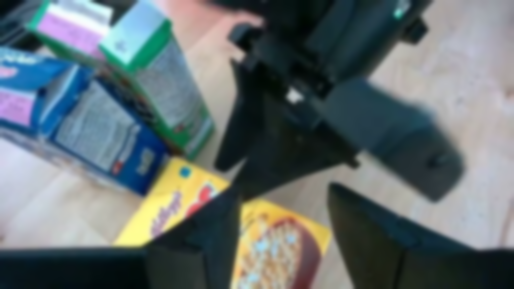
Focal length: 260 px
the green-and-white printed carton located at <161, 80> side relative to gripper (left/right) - left
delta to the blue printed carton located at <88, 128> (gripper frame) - left by 9.9 centimetres, up by 1.9 centimetres and forward by 3.2 centimetres
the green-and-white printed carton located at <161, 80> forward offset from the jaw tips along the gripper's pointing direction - 5.8 centimetres
